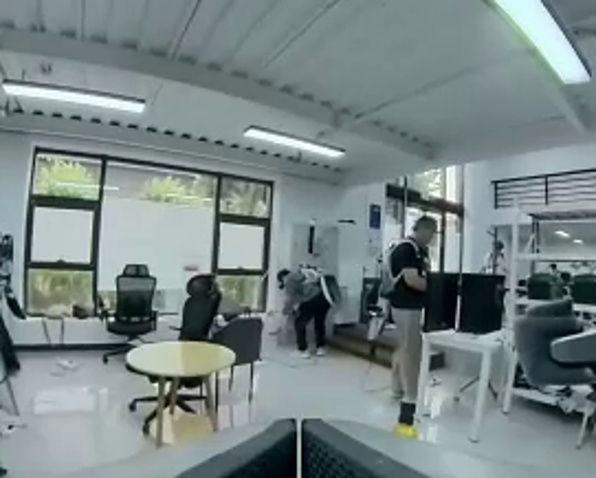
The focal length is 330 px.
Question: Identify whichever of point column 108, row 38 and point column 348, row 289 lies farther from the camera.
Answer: point column 348, row 289

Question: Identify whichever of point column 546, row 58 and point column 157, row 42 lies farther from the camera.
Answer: point column 157, row 42

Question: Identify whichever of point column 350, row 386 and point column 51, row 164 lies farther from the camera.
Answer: point column 51, row 164

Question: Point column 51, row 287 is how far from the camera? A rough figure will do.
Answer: 383 centimetres

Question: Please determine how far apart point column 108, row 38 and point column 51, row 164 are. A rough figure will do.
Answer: 247 centimetres

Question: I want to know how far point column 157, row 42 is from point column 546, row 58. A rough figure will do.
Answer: 284 centimetres

